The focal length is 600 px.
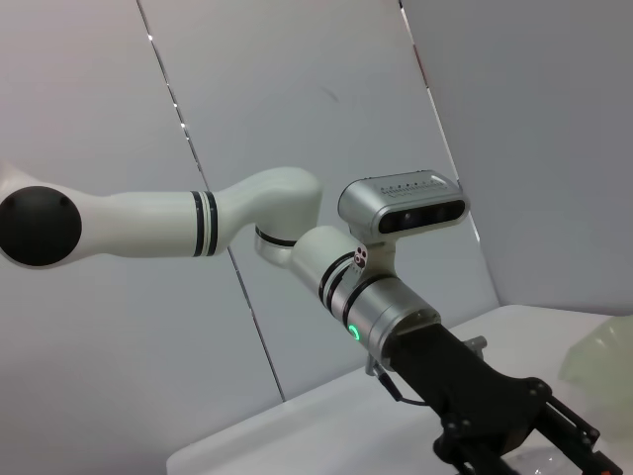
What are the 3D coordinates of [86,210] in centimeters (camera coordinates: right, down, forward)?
(-19.8, -2.4, 50.5)

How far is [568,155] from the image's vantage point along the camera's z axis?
0.798m

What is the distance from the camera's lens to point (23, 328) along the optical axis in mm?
817

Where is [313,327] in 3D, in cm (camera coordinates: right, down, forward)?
(-1.6, 14.0, 95.0)

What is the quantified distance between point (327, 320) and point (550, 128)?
433 millimetres

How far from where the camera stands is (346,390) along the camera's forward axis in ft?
2.868

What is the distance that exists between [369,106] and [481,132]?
0.183m

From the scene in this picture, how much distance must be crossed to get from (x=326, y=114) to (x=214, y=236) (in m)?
0.455

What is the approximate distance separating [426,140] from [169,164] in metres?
0.425

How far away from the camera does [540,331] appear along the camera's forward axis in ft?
2.783

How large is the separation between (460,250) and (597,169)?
312 mm

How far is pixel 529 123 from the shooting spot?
83.9 cm

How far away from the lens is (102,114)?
33.64 inches

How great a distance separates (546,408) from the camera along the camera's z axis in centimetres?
40.3

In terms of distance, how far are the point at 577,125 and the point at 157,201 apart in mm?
533

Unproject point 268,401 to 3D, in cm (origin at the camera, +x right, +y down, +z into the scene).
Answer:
(-8.4, 24.9, 92.0)

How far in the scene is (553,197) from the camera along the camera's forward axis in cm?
84.9

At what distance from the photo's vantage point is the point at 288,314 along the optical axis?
36.90 inches
